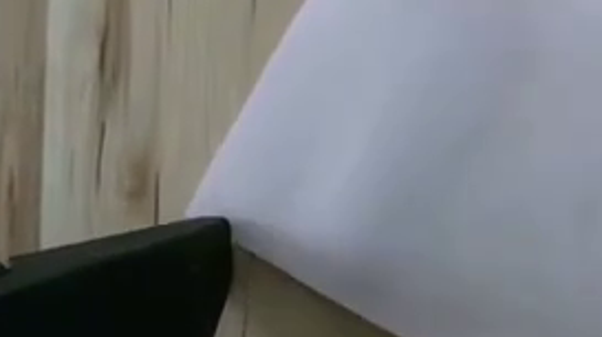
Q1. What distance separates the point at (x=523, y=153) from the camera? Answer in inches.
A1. 4.3 in

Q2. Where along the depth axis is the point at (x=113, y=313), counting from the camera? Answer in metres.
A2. 0.088 m

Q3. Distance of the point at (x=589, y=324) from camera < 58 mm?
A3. no

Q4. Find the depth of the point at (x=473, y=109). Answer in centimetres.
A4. 11.0 cm

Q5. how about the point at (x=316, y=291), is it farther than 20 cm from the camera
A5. no

